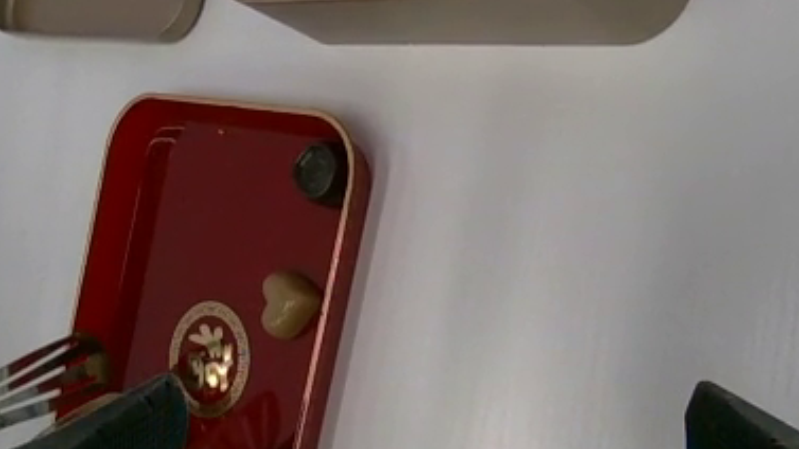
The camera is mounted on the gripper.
Is the gold emblem within a radius of 40 centimetres around the gripper fingertips? (Y/N)
Y
Is it a move to the right to line the TCP up with the red tray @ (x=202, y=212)? (Y/N)
N
what sideways move puts the gripper in line with the tan heart @ (x=291, y=297)?
Maybe 6.5 centimetres to the left.
How far off is the tan heart @ (x=291, y=297) from whoever took this picture?
Estimated at 35.6 centimetres.
The red tray: still ahead of the fingertips after they advance 10 centimetres in the direction they face? (Y/N)
Y
